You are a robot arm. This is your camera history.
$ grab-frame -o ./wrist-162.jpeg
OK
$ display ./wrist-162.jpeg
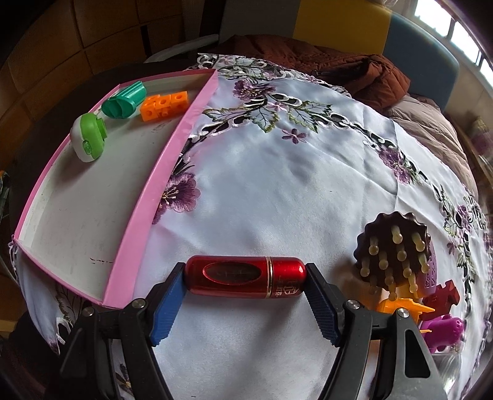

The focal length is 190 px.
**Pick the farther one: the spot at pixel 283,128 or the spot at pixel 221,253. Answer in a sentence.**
The spot at pixel 283,128 is the more distant one.

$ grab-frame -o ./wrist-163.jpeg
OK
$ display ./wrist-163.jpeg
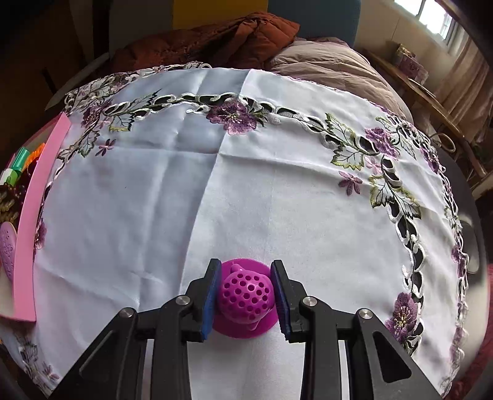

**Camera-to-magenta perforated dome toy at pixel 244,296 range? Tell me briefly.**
About 87 mm.

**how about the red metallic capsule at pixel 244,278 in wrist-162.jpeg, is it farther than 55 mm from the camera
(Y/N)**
Y

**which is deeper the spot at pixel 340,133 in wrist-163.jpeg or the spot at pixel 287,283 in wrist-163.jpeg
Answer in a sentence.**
The spot at pixel 340,133 in wrist-163.jpeg is the farther one.

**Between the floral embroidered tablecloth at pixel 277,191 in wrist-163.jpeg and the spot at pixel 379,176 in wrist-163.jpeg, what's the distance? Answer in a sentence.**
My estimate is 131 mm.

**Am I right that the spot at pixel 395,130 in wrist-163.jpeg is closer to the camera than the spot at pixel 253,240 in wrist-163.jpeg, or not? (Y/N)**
N

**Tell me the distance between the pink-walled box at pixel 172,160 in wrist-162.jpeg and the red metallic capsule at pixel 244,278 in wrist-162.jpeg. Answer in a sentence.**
The distance is about 112 mm.

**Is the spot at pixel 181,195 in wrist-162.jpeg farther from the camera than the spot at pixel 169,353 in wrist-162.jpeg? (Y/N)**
Y

